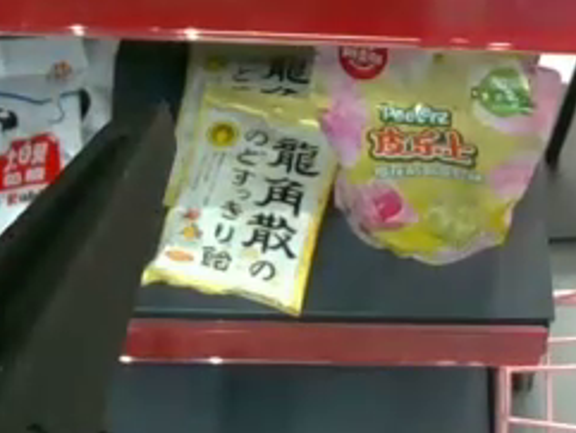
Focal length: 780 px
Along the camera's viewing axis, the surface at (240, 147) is 68.6 cm out.
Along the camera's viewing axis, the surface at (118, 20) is 29.3 cm out.
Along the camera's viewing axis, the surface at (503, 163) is 54.3 cm out.
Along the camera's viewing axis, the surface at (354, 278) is 65.3 cm out.
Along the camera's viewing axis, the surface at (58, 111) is 69.2 cm out.
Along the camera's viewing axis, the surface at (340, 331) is 64.7 cm out.
